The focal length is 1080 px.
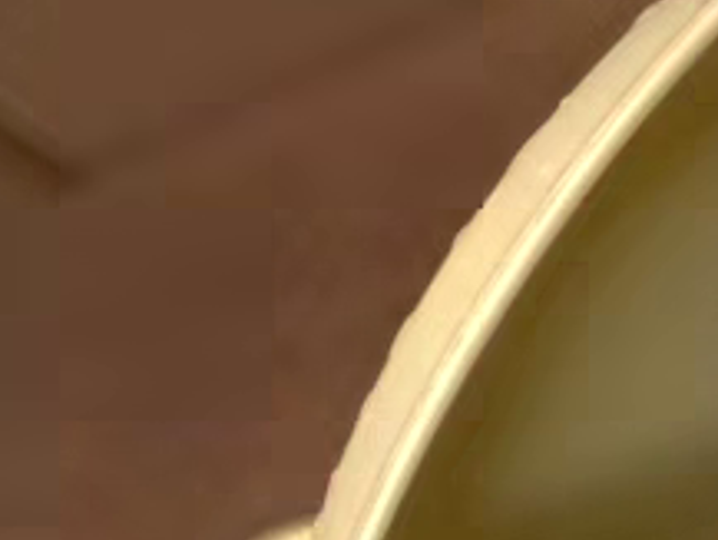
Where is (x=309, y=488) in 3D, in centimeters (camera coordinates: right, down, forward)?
(-2.4, 10.1, 49.0)

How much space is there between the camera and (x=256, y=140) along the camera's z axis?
0.676 m

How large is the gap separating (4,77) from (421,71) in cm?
31.9

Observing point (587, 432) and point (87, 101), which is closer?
point (587, 432)

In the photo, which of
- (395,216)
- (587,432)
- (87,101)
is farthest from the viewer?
(87,101)

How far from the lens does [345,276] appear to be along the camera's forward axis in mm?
551

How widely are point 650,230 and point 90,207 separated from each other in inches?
28.56

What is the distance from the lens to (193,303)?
63.4 centimetres

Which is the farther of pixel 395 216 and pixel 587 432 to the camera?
pixel 395 216

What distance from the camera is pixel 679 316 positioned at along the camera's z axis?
0.105 meters

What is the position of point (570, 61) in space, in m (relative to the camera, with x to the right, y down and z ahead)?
(0.096, -0.095, 0.520)

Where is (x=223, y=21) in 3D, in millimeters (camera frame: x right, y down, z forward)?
(-81, -144, 645)

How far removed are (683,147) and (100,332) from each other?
0.626 meters

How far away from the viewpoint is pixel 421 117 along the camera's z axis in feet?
1.887

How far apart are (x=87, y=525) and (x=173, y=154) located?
270 mm

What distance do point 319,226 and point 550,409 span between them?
0.489m

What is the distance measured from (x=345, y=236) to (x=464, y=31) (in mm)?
126

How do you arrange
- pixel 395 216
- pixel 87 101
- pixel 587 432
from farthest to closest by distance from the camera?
pixel 87 101, pixel 395 216, pixel 587 432

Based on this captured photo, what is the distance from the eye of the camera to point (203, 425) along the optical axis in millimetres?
569

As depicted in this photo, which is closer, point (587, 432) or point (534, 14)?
point (587, 432)

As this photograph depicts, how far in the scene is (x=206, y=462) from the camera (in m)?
0.551

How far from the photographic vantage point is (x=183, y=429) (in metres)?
0.579

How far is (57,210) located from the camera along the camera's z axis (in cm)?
82.8
